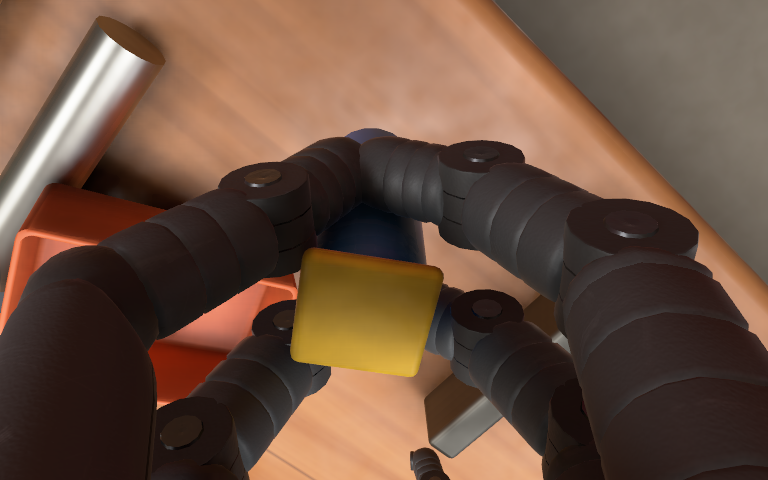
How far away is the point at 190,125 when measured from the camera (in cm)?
31.8

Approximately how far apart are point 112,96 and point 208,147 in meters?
0.058

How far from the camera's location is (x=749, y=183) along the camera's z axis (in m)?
1.114

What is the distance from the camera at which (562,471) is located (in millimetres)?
94

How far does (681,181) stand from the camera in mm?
1111

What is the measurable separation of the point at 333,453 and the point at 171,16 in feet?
0.989

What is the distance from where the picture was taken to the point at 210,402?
10.6cm

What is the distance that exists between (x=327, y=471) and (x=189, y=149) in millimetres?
249

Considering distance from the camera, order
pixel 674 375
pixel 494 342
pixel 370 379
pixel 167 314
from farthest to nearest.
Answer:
pixel 370 379, pixel 494 342, pixel 167 314, pixel 674 375

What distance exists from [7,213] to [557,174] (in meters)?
0.299

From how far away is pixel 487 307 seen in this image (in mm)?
127

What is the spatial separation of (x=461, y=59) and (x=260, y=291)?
180 millimetres

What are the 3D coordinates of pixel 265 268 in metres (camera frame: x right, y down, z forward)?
(-0.020, 0.005, 0.098)

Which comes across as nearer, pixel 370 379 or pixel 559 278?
pixel 559 278

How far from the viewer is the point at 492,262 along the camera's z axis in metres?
0.353

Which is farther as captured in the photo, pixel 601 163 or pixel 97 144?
pixel 601 163

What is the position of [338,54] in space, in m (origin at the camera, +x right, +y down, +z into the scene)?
(-0.024, -0.098, 0.304)

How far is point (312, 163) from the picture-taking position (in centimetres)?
10.9

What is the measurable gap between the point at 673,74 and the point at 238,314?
97.2 centimetres

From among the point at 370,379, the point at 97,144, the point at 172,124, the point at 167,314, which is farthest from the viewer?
the point at 370,379

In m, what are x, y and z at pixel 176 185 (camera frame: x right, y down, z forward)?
(-0.120, -0.031, 0.331)

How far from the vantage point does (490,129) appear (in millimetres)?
321
